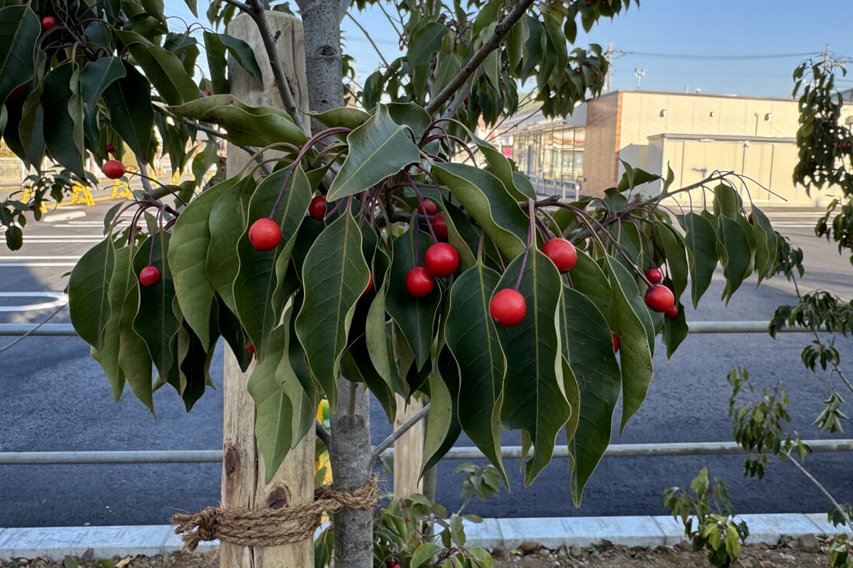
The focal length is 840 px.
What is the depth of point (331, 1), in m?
0.633
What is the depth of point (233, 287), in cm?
38.6
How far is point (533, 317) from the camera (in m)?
0.352
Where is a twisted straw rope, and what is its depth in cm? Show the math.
Position in the image: (271, 520)
Opposite edges: (177, 534), (376, 499)
Apparent size = sqrt((376 - 177)^2 + (534 - 499)^2) = 202 px
Physical size ≈ 14.4 cm
Depth = focal length * physical size / apparent size = 840 * 14.4 / 202 = 59.9 cm
